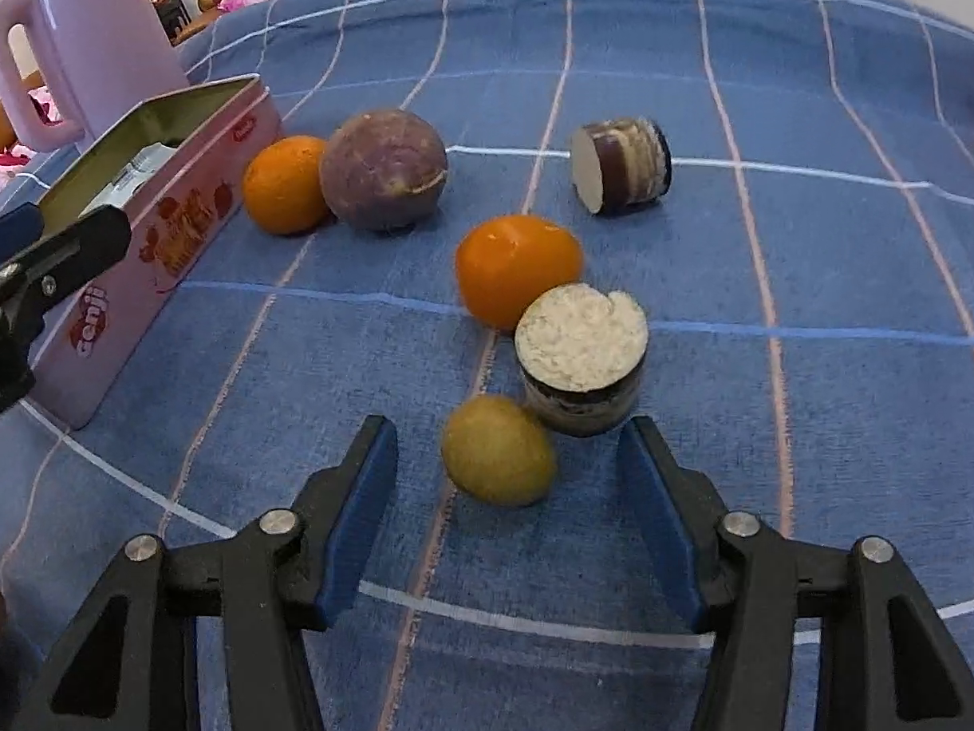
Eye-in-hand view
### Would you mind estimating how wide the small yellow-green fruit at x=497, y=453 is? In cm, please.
2.8 centimetres

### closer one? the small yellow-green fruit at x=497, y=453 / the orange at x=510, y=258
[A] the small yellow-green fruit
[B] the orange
[A] the small yellow-green fruit

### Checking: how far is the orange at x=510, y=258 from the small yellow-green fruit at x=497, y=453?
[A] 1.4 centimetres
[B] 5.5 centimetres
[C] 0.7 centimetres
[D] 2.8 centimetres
[B] 5.5 centimetres

